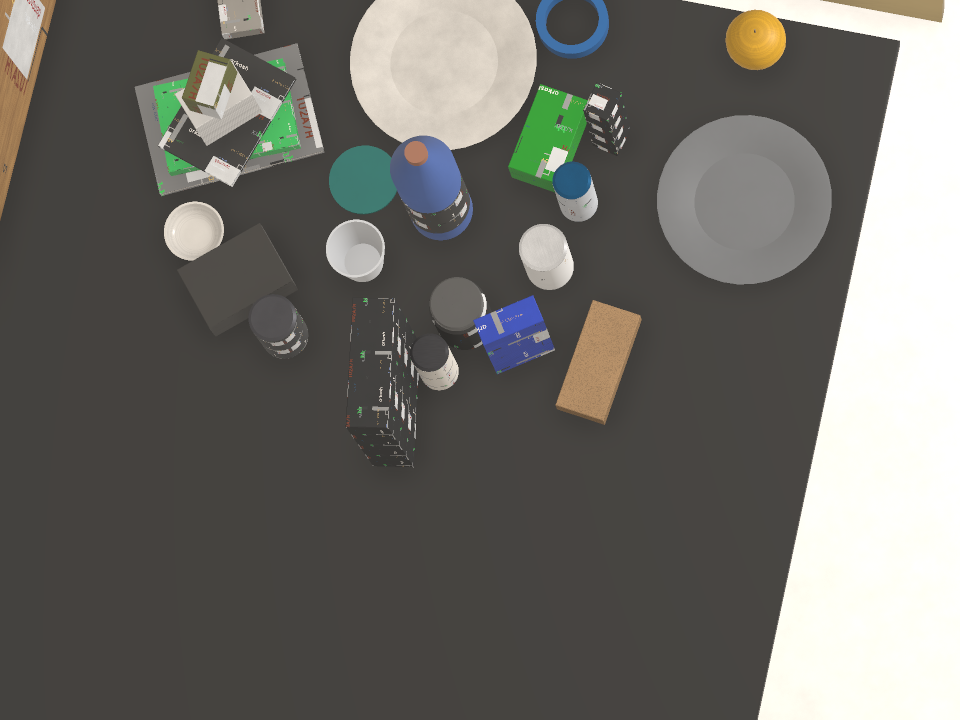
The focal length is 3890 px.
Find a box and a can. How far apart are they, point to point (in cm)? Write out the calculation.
Box: pixel (514, 334), depth ≈ 519.0 cm
Can: pixel (575, 191), depth ≈ 527.0 cm
Gap in the image plane ≈ 21.1 cm
Depth gap = 527.0 - 519.0 = 8.0 cm
Total distance = √(gap in the image plane² + depth gap²) = √(21.1² + 8.0²) = 22.6 cm
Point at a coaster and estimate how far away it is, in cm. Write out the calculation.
Location: (362, 180)
Opposite edges: (355, 147), (367, 213)
Size in the image = √((367 - 355)² + (213 - 147)²) = 67 px
Physical size ≈ 9.6 cm
Distance = focal length · physical size / size in the image = 3890 · 9.6 / 67 = 557.4 cm
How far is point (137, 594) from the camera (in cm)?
535.3
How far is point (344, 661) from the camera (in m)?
5.305
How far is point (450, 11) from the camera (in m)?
5.477
